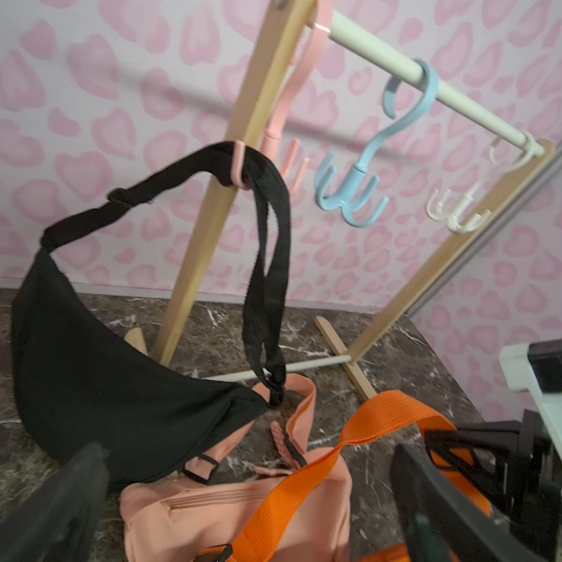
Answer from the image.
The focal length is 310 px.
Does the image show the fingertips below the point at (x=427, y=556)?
No.

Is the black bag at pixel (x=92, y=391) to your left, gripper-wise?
Yes.

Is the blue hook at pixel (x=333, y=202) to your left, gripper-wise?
No.

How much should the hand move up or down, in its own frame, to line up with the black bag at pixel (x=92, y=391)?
17.2 cm down.

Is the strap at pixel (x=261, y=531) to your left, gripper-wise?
No.

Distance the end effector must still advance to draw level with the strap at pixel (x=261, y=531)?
11.7 cm.

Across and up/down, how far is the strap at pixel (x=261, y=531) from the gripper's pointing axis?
1.6 cm right, 27.4 cm down.

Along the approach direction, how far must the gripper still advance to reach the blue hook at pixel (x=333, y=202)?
23.1 cm.

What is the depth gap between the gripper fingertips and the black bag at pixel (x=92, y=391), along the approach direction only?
19.7 cm.

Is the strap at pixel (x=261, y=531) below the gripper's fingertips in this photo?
Yes.

